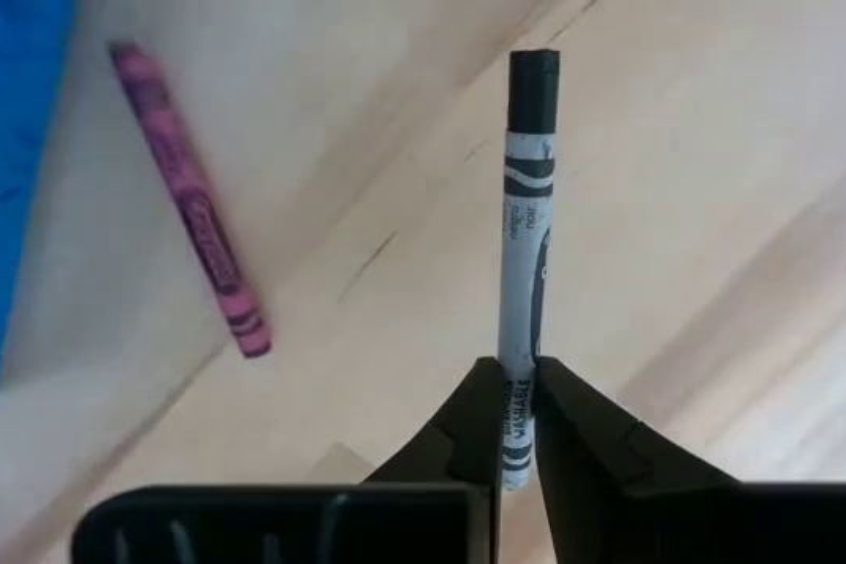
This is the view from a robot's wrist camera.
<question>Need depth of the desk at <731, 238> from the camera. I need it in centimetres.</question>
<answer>Its depth is about 17.1 cm.</answer>
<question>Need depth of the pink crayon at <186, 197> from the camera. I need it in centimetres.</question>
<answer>Its depth is about 12.7 cm.</answer>
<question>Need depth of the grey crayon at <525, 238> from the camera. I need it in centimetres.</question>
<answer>Its depth is about 9.3 cm.</answer>
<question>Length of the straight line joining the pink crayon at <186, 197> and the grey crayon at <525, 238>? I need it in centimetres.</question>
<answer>Roughly 8.9 cm in a straight line.</answer>
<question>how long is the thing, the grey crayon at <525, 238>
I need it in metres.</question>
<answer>I'd say 0.088 m.</answer>
